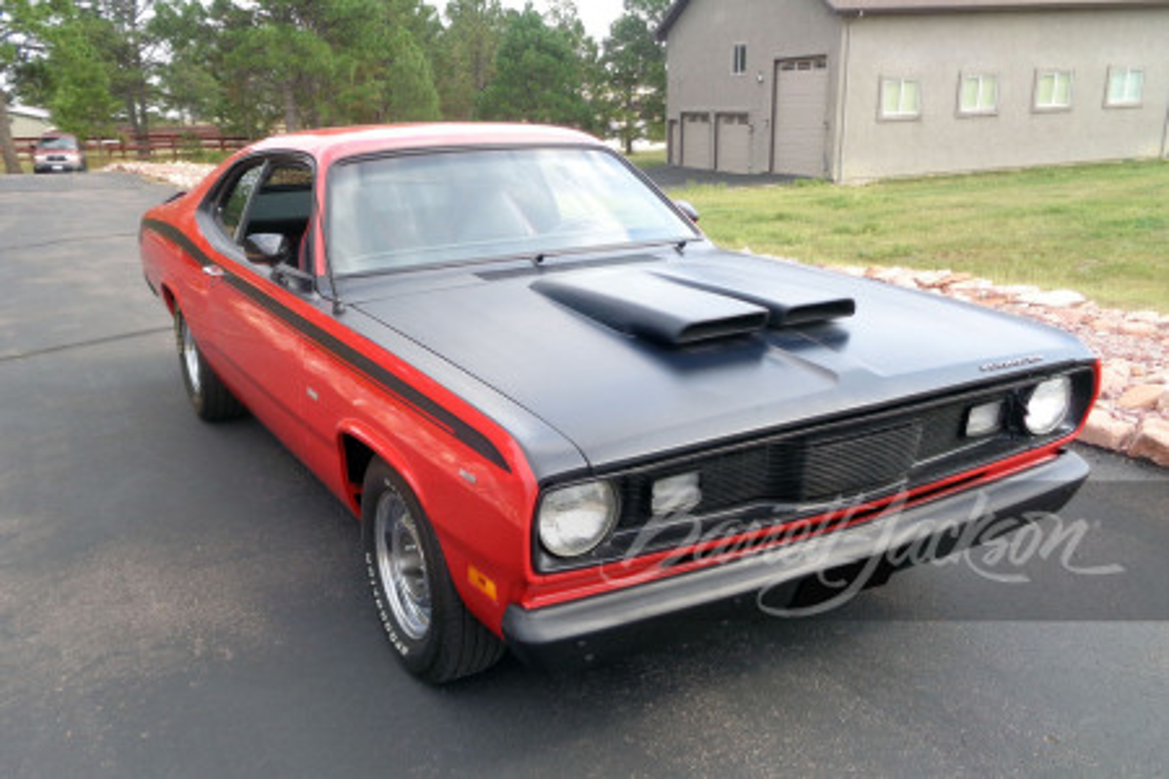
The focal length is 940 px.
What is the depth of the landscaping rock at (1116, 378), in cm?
493.0
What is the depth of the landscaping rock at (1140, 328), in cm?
584.2
